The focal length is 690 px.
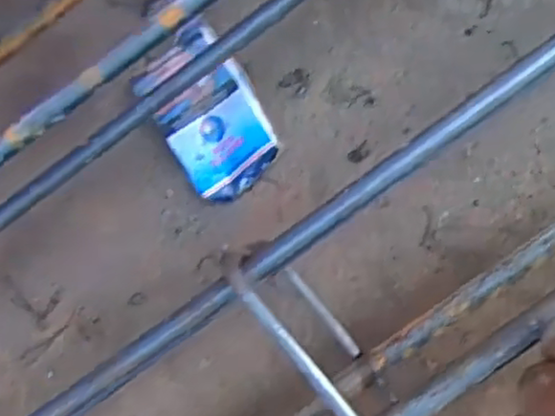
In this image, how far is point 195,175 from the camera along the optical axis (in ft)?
1.29

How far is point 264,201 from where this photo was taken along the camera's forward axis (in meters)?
0.40

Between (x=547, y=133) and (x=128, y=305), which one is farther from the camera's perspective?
(x=128, y=305)

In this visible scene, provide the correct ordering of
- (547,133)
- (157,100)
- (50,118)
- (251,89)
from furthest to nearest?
(251,89)
(547,133)
(157,100)
(50,118)

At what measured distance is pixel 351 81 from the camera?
38.3 cm

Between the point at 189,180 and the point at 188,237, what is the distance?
0.04 meters

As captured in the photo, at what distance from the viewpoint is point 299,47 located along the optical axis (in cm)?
39.2

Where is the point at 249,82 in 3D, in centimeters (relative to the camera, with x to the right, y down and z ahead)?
(-1.5, -7.1, 39.2)

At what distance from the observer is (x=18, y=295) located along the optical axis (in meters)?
0.44

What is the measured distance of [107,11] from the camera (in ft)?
1.40

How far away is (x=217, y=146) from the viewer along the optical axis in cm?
39.4

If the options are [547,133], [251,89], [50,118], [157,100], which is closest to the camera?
[50,118]

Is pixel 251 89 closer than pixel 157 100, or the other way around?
pixel 157 100

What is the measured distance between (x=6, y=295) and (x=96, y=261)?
5.9 cm

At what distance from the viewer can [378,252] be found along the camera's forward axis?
15.08 inches

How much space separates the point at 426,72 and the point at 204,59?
13.2cm

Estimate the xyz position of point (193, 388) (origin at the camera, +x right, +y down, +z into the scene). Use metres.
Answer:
(-0.048, 0.105, 0.415)

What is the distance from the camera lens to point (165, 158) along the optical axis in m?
0.41

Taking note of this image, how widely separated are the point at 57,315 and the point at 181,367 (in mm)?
83

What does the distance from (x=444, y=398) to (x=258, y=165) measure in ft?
0.61

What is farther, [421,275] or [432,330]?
[421,275]

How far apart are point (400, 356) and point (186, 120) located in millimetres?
189

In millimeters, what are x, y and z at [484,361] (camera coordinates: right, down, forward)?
(72, 53, 234)
